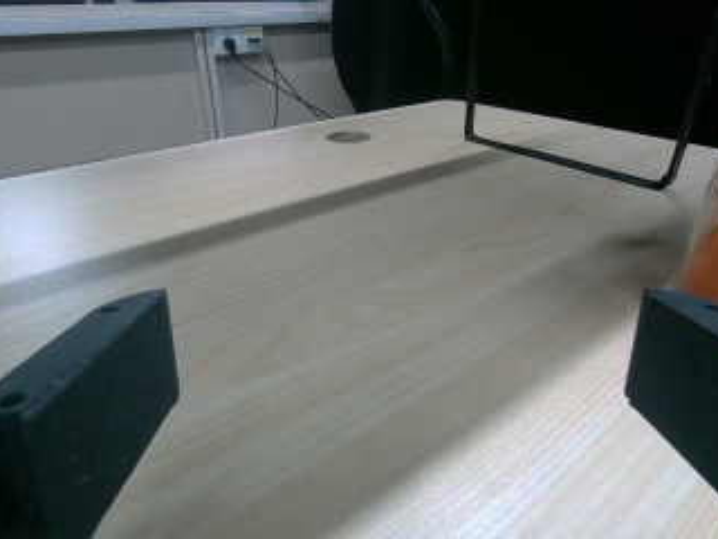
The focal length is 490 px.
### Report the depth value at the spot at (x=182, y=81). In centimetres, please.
151.4

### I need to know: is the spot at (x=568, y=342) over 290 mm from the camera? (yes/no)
No.

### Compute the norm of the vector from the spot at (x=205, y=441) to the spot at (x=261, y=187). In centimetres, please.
28.6

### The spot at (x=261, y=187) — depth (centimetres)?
43.2

